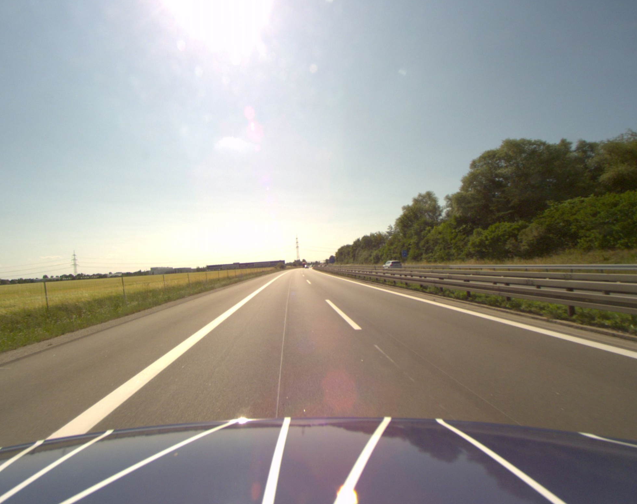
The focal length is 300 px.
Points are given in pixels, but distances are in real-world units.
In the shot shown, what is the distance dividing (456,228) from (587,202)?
20106mm

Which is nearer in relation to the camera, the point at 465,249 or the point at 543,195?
the point at 543,195

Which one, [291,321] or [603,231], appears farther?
[603,231]

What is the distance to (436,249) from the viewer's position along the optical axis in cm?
5528

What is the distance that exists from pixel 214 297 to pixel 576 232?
34.3 m

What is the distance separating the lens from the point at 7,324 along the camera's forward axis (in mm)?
8261

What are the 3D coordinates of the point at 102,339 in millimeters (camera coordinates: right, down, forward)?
(-5385, 2160, 6695)

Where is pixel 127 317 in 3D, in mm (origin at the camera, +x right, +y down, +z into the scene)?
(-7079, 2404, 10085)

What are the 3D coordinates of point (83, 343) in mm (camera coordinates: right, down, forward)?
(-5490, 2128, 6220)

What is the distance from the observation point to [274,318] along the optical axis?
9.29 meters

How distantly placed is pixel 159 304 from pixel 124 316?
2.92 m

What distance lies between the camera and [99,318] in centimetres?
948

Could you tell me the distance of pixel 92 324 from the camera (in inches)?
339

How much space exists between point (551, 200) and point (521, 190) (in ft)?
10.6

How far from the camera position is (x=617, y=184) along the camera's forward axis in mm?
46188

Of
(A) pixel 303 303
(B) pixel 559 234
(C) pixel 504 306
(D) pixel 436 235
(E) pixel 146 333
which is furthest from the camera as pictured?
(D) pixel 436 235

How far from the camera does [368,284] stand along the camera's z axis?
72.0ft

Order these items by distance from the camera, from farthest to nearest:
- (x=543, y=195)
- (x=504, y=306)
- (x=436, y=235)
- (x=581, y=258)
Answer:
(x=436, y=235)
(x=543, y=195)
(x=581, y=258)
(x=504, y=306)

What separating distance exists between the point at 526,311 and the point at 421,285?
6.02 m

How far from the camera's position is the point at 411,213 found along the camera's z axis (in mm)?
76119

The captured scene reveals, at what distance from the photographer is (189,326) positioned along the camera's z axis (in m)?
8.09

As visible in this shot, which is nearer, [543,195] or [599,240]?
[599,240]

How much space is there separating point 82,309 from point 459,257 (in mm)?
47580
